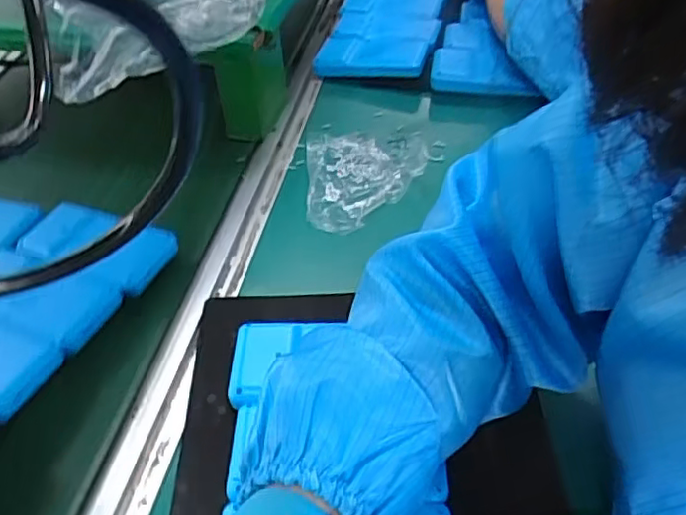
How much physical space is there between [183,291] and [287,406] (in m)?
0.300

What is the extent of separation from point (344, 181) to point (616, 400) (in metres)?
0.391

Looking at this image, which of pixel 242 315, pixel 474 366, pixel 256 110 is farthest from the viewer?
pixel 256 110

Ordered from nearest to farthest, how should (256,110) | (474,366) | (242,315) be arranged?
(474,366) < (242,315) < (256,110)

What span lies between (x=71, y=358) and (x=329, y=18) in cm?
65.7

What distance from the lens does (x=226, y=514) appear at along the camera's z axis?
388mm

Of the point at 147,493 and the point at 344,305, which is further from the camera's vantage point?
the point at 344,305

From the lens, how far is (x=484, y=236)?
35.8 centimetres

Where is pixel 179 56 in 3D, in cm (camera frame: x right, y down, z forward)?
(-15.2, -18.6, 59.0)

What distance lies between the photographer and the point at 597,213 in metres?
0.290

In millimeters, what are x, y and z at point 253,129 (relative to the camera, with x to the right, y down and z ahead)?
(-102, -147, 731)

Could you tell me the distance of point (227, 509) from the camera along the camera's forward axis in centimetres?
39.0

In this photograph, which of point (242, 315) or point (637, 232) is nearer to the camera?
point (637, 232)

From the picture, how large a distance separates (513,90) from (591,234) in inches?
18.30

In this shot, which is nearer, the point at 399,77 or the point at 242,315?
the point at 242,315

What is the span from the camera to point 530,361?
13.21 inches

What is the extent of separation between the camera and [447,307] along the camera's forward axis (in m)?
0.336

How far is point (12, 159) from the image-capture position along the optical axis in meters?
0.598

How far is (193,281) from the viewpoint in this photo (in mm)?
573

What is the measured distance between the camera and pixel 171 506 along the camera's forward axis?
40.9 cm

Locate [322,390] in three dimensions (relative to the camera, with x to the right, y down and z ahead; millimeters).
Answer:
(-10, 61, 290)

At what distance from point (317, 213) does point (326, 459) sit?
37.1cm
